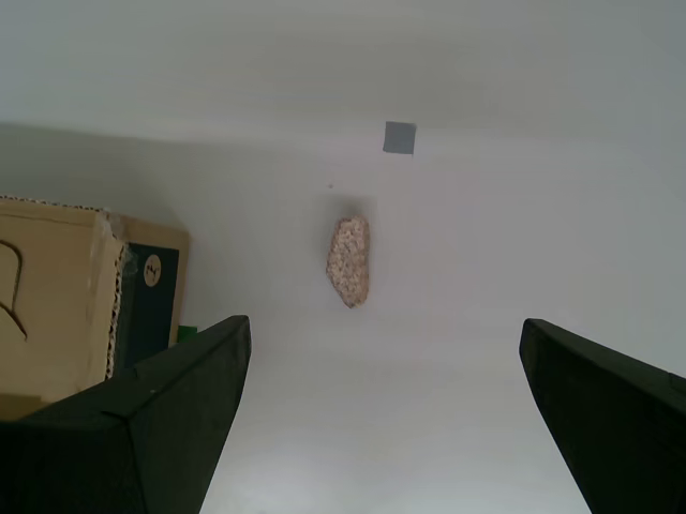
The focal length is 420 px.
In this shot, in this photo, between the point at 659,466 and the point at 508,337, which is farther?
the point at 508,337

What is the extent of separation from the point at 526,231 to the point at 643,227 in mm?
91

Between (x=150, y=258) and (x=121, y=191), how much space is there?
101mm

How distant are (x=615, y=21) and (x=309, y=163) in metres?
0.272

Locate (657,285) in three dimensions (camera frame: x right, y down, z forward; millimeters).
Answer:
(239, 19, 322)

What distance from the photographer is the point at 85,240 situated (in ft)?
1.087

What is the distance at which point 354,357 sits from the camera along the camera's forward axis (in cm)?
32.8

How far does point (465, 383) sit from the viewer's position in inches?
12.76

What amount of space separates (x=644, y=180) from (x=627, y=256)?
62 mm

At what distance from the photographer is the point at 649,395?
66 millimetres

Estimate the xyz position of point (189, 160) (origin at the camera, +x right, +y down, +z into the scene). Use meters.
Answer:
(-0.133, -0.083, 0.340)

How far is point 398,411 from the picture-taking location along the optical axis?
1.065 ft

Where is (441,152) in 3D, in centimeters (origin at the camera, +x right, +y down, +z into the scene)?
(7.2, -8.7, 33.2)

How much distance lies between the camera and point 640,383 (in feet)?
0.228

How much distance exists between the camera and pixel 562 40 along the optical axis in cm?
33.4

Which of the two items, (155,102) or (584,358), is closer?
(584,358)

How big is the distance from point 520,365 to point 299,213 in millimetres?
210

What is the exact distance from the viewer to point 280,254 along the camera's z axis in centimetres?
33.4

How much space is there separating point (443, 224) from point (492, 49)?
14.9 cm

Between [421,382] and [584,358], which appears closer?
[584,358]

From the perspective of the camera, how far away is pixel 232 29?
0.345 metres
